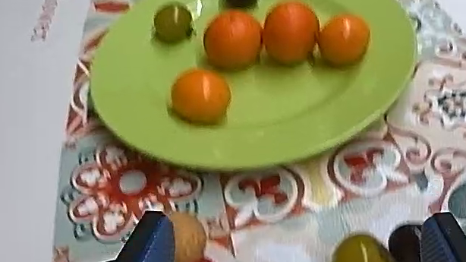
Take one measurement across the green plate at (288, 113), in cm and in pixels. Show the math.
Actual span ≈ 20.9 cm
Edge pixels: (91, 81), (414, 49)
Span in pixels = √((414 − 91)² + (81 − 49)²) = 325 px
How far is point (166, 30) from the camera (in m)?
0.323
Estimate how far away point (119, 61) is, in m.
0.304
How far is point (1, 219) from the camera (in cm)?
23.2
